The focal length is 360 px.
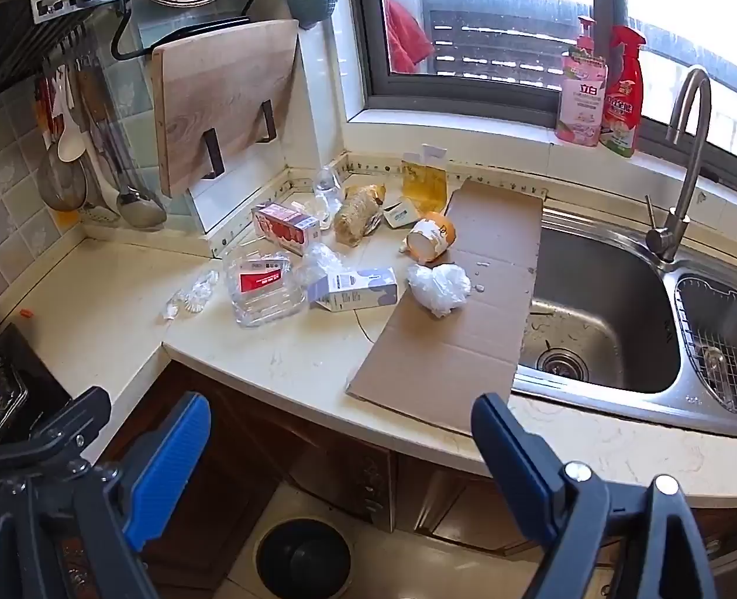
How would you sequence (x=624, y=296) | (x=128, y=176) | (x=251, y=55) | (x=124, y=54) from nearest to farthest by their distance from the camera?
1. (x=124, y=54)
2. (x=251, y=55)
3. (x=128, y=176)
4. (x=624, y=296)

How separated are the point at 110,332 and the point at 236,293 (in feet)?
0.780

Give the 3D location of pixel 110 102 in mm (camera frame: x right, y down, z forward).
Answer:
(-413, -324, 402)

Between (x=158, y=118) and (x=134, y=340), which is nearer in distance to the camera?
(x=158, y=118)

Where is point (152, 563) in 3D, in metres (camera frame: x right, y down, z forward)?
(-0.419, 0.537, 0.470)

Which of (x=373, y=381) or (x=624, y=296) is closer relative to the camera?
(x=373, y=381)

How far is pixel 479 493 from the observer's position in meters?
0.409

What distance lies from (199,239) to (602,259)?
74.3cm

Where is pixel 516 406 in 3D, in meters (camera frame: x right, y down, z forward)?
(0.157, 0.112, 0.342)

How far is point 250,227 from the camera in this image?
0.636 metres

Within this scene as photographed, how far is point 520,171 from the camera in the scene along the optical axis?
2.122 ft

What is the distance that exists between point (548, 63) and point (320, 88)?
513 mm

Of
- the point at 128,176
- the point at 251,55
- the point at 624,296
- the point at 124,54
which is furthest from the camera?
the point at 624,296

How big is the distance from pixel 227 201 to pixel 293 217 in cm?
15.2

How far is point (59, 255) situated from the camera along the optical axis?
0.655m

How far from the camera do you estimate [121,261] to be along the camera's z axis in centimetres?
61.0

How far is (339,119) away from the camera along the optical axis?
712mm

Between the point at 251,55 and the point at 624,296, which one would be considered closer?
the point at 251,55

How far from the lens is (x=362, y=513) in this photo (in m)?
0.745

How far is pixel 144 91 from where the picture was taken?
0.381 m

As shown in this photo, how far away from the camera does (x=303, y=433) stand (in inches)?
17.90

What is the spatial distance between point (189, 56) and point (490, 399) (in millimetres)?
463

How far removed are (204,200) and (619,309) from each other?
810mm
